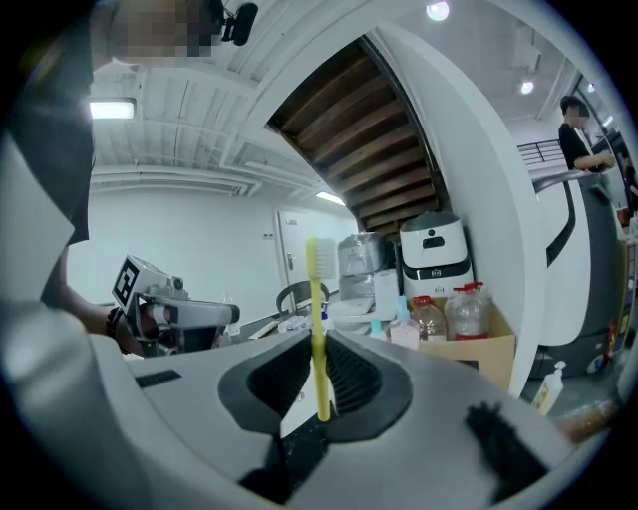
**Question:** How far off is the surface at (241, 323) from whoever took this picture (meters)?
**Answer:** 2.049 m

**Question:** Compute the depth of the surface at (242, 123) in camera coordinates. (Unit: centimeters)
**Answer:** 112.6 cm

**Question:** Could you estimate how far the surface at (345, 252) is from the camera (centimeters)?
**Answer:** 165.5 cm

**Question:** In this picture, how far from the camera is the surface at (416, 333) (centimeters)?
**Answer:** 27.0 cm

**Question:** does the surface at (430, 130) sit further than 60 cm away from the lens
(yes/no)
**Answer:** yes

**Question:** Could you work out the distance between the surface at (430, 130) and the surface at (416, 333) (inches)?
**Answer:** 82.1 in

